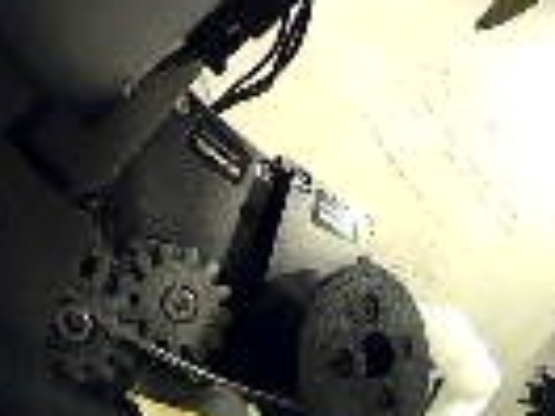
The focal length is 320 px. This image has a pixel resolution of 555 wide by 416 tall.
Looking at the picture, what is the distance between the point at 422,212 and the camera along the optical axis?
1.355 meters

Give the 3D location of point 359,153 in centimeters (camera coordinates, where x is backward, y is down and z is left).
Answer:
(-140.2, -22.2, -34.5)

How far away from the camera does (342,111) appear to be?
4.629 feet

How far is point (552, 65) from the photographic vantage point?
43.47 inches

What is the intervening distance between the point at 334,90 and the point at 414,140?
1.404 ft

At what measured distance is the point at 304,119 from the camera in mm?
1457

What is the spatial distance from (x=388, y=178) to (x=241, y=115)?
0.717 metres

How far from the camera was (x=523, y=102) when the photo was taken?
1178 millimetres

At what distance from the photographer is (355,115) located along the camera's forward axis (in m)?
1.398

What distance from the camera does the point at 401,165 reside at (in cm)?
136.0

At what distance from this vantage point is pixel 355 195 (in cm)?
142.1

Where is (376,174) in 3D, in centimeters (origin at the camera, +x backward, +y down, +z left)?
(-139.2, -12.6, -40.8)

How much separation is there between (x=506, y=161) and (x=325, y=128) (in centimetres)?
81.7

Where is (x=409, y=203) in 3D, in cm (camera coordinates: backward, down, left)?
(-136.5, 1.3, -53.0)

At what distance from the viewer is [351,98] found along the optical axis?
139.5 cm
